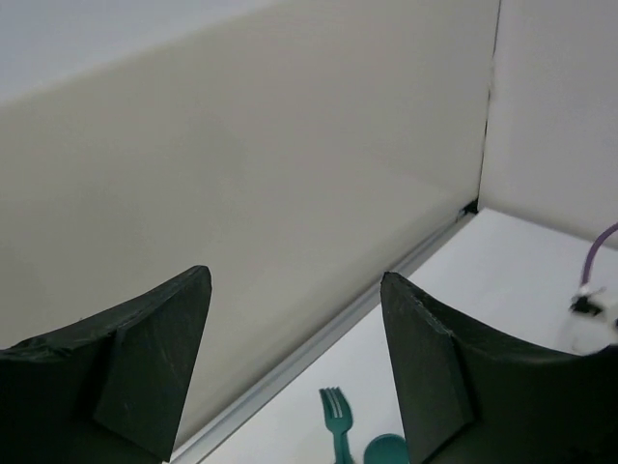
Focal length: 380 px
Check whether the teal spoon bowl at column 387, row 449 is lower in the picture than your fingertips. yes
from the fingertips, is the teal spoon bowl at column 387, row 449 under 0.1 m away no
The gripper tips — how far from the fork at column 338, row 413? 0.252 m
